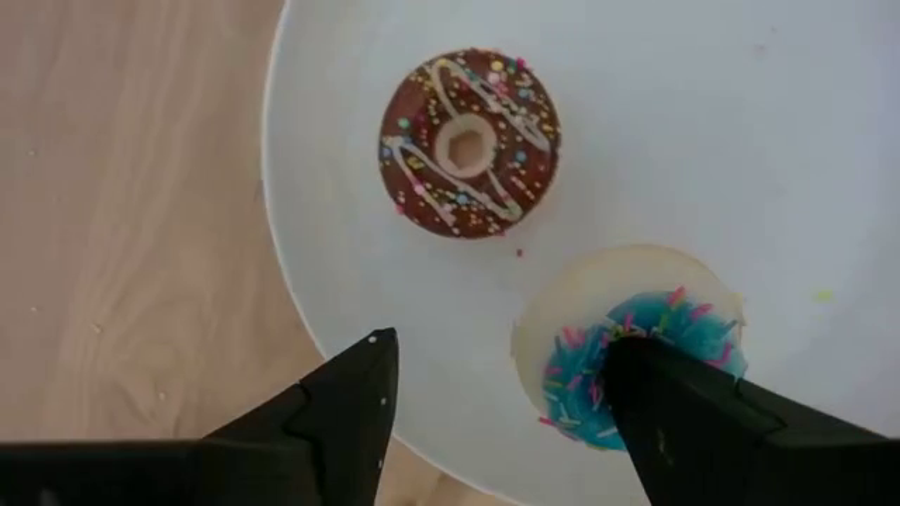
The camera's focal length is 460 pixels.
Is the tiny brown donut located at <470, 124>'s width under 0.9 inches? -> no
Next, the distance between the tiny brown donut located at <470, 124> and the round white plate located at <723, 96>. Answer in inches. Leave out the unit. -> 2.7
